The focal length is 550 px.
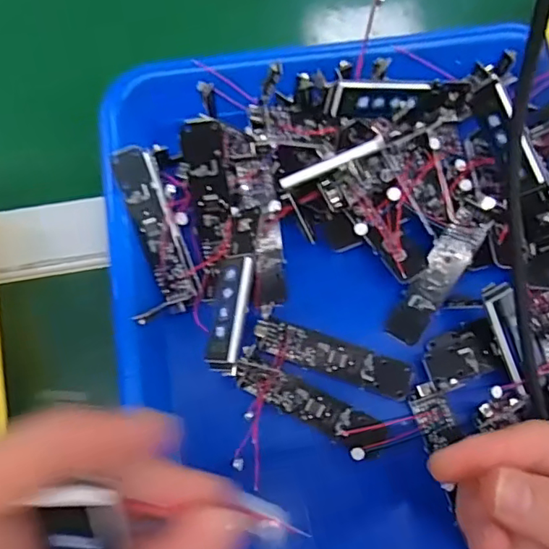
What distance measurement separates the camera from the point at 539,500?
166 millimetres

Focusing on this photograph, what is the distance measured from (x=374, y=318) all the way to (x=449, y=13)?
574 millimetres

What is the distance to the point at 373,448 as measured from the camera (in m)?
0.26

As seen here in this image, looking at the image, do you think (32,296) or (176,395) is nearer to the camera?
(176,395)

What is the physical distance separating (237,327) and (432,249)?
109 millimetres

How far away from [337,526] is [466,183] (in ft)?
0.60

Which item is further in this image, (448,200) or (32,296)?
(32,296)

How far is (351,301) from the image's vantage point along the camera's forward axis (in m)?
0.29

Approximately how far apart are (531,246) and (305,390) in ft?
0.45

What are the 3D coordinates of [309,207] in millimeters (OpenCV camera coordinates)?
(19, -34, 288)

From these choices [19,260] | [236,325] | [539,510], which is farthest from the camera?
[19,260]

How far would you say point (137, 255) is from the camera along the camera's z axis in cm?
27.5

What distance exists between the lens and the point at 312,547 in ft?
0.83

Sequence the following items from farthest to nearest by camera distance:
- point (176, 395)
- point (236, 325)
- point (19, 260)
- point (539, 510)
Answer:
point (19, 260) → point (176, 395) → point (236, 325) → point (539, 510)

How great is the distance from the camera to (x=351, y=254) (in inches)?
11.44

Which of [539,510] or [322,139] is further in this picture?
[322,139]

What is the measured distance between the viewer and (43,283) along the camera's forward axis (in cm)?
32.1

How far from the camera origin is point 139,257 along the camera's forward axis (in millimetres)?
276

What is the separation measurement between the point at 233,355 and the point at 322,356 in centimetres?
5.3

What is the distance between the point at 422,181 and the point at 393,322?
73 millimetres

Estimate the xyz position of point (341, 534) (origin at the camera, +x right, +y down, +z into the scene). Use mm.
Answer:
(32, 126, 252)

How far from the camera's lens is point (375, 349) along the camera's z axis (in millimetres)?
280

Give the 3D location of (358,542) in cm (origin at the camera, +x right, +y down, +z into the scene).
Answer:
(4.1, 12.9, 25.0)
